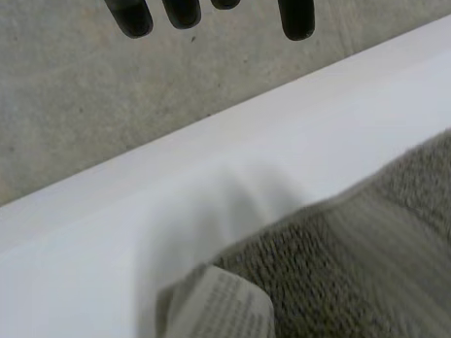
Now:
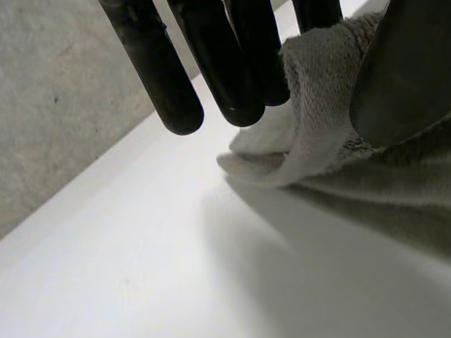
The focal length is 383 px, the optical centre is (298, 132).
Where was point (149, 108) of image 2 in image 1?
[278, 79]
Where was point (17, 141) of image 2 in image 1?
[141, 69]
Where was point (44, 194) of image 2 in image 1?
[145, 135]
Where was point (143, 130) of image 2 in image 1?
[271, 100]
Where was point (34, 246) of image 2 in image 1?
[134, 186]
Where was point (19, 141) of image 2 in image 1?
[143, 70]
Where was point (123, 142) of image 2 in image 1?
[244, 107]
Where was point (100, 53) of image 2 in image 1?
[252, 6]
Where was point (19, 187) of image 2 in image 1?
[125, 120]
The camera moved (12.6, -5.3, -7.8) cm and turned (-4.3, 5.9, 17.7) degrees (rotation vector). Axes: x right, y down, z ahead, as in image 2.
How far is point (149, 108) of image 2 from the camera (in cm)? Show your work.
Same point in image 1: (278, 79)
Lens distortion: small
Corrected for the turn = (278, 79) rotated by (4.3, -5.9, -17.7) degrees = (218, 64)
Disparity in x = 218 - 149 = 69 px
Pixels from centre = 218 - 298 = -80 px
Depth = (focal length * move right - pixels from centre * move ahead) / disparity = (383 * 12.6 - (-80) * (-7.8)) / 69 = (4825.8 - 624) / 69 = 4201.8 / 69 = 60.9 cm
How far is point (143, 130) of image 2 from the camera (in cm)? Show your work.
Same point in image 1: (271, 100)
Lens distortion: small
Corrected for the turn = (271, 100) rotated by (4.3, -5.9, -17.7) degrees = (218, 87)
Disparity in x = 218 - 143 = 75 px
Pixels from centre = 218 - 298 = -80 px
Depth = (focal length * move right - pixels from centre * move ahead) / disparity = (383 * 12.6 - (-80) * (-7.8)) / 75 = (4825.8 - 624) / 75 = 4201.8 / 75 = 56.0 cm
